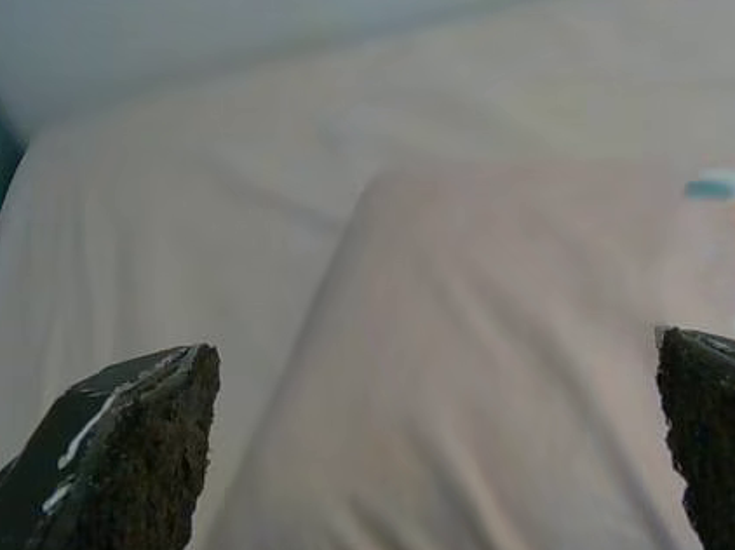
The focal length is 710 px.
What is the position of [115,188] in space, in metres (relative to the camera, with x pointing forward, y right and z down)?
(0.766, -0.267, -0.090)

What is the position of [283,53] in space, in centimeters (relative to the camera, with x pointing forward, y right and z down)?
(88.6, -10.4, -27.0)

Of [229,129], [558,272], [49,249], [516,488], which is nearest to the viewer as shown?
[516,488]

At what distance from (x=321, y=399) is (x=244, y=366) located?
0.703 feet

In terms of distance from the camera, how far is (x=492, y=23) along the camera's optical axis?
2.870ft

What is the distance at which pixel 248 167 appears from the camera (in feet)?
2.485

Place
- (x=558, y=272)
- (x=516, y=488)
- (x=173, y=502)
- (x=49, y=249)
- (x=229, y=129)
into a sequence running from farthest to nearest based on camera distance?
(x=229, y=129)
(x=49, y=249)
(x=558, y=272)
(x=516, y=488)
(x=173, y=502)

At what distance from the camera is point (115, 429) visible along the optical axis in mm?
73

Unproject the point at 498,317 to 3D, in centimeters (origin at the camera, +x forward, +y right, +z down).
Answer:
(34.0, 6.2, 2.1)

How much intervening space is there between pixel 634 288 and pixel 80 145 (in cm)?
68.9

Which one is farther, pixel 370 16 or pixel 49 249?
pixel 370 16

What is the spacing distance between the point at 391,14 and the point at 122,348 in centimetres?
53.1

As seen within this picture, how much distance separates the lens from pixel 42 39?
833 millimetres

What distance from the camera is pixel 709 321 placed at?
313 mm

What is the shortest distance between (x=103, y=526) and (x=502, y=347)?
27.5cm

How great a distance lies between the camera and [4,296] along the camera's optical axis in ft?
2.130

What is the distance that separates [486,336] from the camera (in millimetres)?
335

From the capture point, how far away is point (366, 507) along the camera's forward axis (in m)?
0.319

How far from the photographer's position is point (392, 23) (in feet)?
2.912

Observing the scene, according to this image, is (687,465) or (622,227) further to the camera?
(622,227)

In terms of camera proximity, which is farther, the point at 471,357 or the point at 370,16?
the point at 370,16

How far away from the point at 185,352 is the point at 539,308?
260 millimetres

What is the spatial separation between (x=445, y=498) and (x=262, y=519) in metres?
0.094
